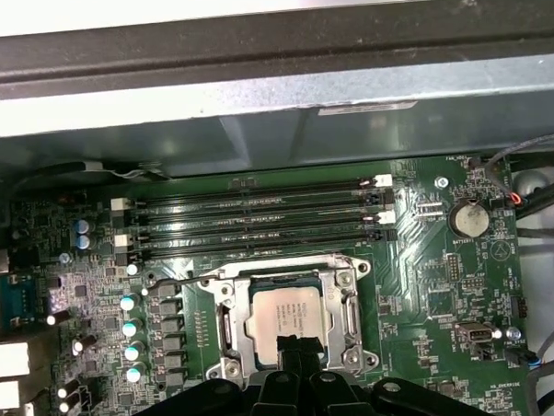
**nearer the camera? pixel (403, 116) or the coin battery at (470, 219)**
pixel (403, 116)

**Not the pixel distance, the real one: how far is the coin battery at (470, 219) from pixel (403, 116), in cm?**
11.7 centimeters

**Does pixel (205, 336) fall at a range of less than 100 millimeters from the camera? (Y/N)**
N

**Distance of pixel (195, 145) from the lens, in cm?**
16.7 centimeters

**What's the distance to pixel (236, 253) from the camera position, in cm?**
21.6 centimeters

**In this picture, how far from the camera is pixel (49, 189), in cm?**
21.3 centimeters

